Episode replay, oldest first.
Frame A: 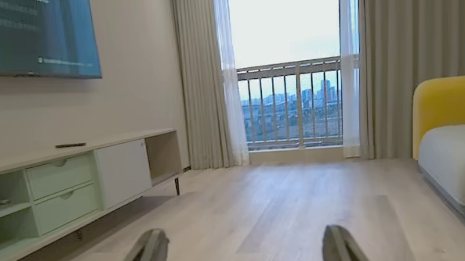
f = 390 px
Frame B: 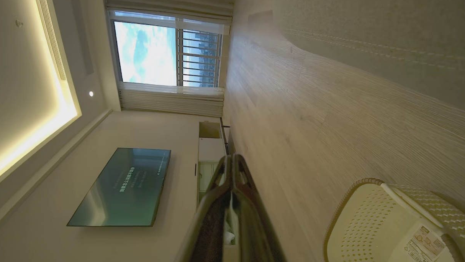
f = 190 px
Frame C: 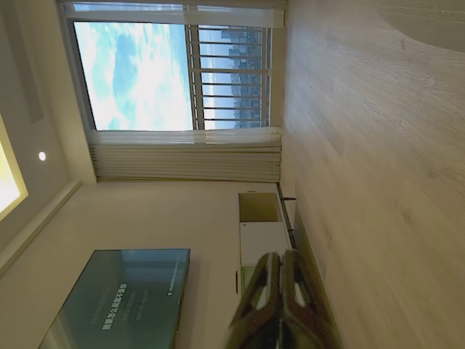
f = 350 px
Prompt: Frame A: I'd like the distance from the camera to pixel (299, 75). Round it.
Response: 398 centimetres.

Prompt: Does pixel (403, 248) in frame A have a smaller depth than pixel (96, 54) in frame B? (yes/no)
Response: Yes.

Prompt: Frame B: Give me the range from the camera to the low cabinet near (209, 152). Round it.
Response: 216 centimetres.

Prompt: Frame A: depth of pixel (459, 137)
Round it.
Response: 191 centimetres.

